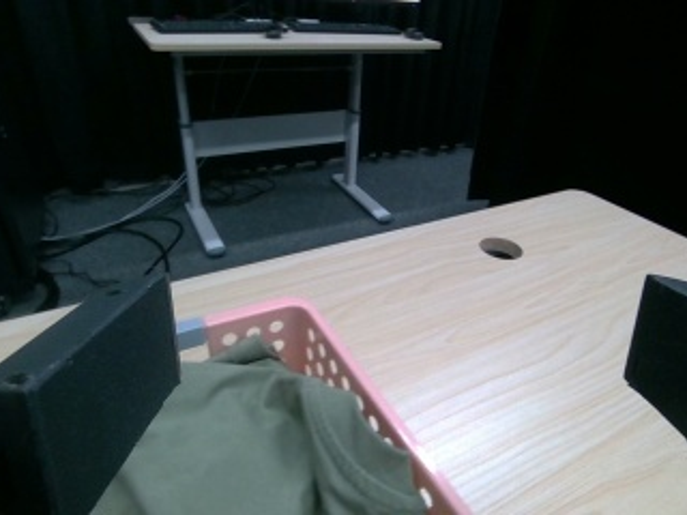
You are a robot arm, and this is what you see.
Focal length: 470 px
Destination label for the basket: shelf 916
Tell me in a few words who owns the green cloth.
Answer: Can't tell from the photo.
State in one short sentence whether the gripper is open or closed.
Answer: The gripper is open.
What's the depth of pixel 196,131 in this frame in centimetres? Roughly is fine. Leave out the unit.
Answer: 192
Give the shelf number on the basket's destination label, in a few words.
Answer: Shelf 916
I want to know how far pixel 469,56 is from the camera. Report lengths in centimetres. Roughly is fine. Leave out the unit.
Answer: 263
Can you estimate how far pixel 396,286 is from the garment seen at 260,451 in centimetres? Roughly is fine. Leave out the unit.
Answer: 26
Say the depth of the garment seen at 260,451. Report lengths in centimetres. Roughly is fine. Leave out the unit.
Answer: 24
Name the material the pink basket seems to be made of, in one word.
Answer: Plastic
